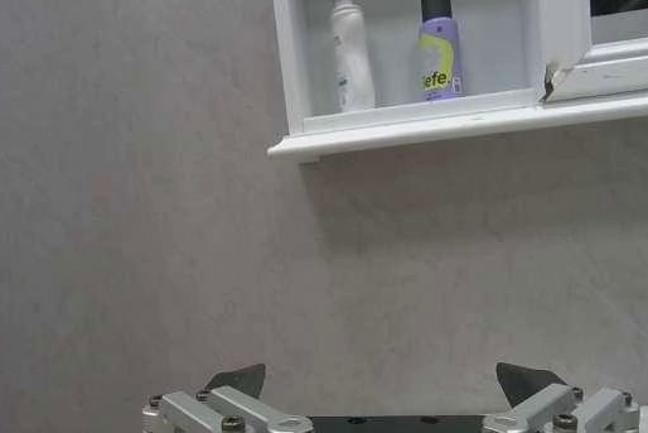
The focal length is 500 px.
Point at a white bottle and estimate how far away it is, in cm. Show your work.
Location: (356, 82)
Edge pixels: (335, 48), (366, 44)
Span in the image = sqrt((366 - 335)**2 + (48 - 44)**2) = 31 px
Actual span ~ 3.6 cm
Distance from the camera = focal length * actual span / span in the image = 500 * 3.6 / 31 = 58.1 cm
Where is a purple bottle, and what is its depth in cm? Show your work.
Location: (443, 78)
Edge pixels: (421, 48), (459, 45)
Span in the image = sqrt((459 - 421)**2 + (48 - 45)**2) = 38 px
Actual span ~ 4.2 cm
Distance from the camera = focal length * actual span / span in the image = 500 * 4.2 / 38 = 55.3 cm
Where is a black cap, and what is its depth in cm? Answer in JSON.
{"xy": [436, 5], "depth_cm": 55.0}
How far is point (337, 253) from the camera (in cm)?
67.4
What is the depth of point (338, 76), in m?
0.578
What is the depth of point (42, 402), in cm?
78.1
